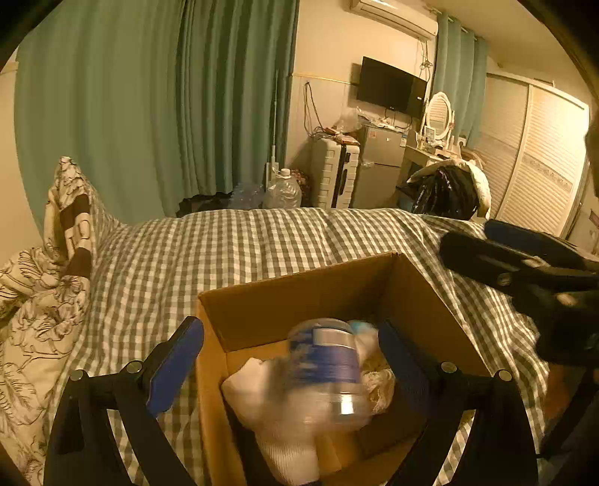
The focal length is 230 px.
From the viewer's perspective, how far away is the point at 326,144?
1.488 m

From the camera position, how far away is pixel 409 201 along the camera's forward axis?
136.4 cm

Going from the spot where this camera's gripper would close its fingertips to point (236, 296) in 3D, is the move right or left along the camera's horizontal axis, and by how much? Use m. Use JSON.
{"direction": "left", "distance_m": 0.047}

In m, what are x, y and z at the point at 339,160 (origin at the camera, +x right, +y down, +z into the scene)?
(0.346, -0.680, 1.524)

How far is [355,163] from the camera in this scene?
153.9 centimetres

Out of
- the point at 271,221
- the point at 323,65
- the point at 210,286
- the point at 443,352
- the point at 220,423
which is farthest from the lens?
the point at 323,65

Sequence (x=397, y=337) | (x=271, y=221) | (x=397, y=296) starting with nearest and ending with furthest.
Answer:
(x=397, y=337) < (x=397, y=296) < (x=271, y=221)

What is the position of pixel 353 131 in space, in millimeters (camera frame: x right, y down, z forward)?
(509, -1016, 1639)

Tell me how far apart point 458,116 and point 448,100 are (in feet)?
0.779

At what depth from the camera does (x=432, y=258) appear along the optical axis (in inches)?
15.04

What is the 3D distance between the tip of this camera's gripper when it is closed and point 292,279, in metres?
0.075

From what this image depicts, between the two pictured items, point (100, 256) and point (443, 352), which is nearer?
point (443, 352)

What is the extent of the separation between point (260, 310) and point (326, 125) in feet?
6.323

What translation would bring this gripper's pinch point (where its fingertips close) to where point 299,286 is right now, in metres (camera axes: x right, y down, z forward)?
(0.008, -0.007, 0.080)

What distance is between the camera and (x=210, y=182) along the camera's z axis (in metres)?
1.890

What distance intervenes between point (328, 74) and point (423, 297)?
1.972 meters

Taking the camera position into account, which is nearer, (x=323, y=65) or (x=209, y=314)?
(x=209, y=314)

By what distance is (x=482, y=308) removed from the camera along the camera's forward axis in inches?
11.57

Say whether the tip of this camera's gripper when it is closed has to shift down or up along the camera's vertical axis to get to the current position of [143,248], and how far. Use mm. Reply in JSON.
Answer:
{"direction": "up", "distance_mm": 49}

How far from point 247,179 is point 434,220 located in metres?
1.776

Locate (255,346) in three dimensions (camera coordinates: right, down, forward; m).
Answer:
(-0.041, 0.104, 0.248)

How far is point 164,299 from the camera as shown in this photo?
0.282 m

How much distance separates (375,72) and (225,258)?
2037 mm

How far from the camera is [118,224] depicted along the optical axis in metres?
0.455

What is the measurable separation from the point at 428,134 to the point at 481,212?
3.748ft

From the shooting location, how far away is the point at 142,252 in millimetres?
345

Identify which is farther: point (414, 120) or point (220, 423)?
point (414, 120)
